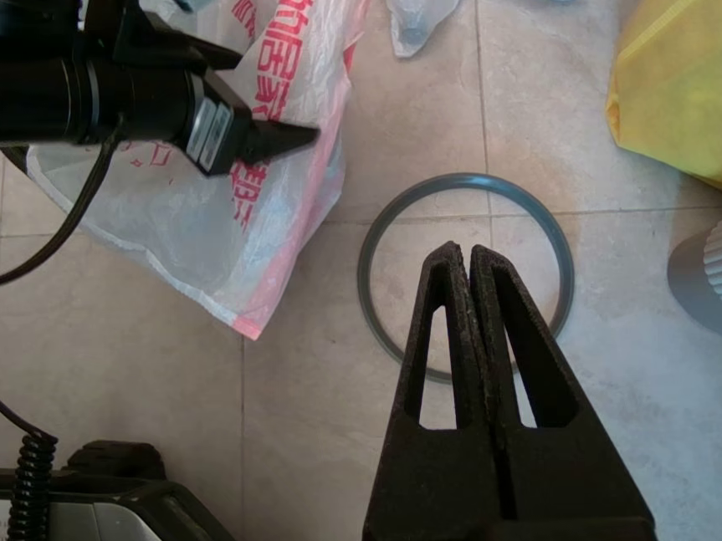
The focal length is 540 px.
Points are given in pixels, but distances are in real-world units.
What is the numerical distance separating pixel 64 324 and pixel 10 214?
6.13 inches

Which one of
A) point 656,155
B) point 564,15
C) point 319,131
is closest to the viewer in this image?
point 319,131

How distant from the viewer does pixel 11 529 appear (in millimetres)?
380

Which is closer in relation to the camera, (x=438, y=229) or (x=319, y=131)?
(x=319, y=131)

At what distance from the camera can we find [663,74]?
528 millimetres

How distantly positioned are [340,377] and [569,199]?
347mm

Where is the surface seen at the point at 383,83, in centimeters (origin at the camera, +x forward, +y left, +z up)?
(67.7, -2.9, 23.3)

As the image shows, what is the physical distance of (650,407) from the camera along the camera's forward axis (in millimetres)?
584

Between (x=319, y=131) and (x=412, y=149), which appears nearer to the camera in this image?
(x=319, y=131)

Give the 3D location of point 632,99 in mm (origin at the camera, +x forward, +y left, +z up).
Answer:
(576, -304, 193)

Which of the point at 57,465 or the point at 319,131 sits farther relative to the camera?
the point at 57,465

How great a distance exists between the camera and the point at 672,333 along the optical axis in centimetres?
59.2

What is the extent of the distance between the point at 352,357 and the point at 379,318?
0.183 ft

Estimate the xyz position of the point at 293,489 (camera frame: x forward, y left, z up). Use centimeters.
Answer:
(62.2, 7.6, -25.1)

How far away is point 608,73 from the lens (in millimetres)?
639

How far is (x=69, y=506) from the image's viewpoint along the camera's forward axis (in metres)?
0.400

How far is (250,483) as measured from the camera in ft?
2.064

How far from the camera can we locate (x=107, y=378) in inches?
26.34

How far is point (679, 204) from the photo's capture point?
60.9cm

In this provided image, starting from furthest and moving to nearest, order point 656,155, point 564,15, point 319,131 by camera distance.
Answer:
point 564,15 > point 656,155 > point 319,131

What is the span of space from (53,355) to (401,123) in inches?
19.77

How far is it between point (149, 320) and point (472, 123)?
45.7cm

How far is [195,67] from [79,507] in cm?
31.2
